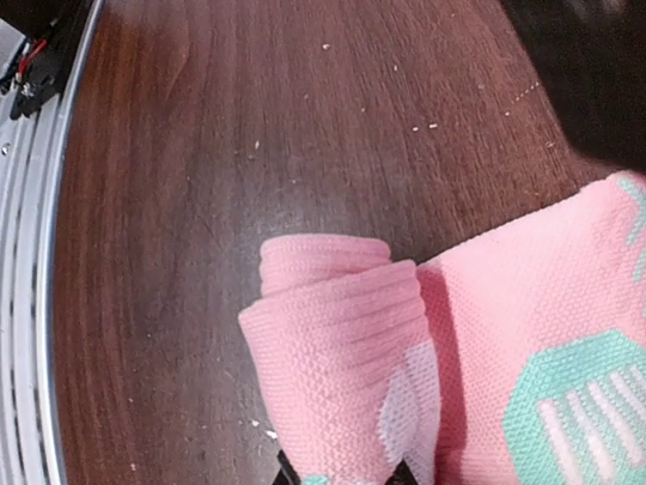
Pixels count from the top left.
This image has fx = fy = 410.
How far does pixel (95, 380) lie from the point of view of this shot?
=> About 15.2 cm.
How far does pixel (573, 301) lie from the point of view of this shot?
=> About 8.2 cm.
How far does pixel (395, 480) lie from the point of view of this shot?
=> About 7.2 cm.
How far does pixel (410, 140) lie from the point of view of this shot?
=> About 12.3 cm.
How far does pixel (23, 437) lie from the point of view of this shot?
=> About 16.6 cm.
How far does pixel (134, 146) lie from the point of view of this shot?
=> About 17.4 cm.
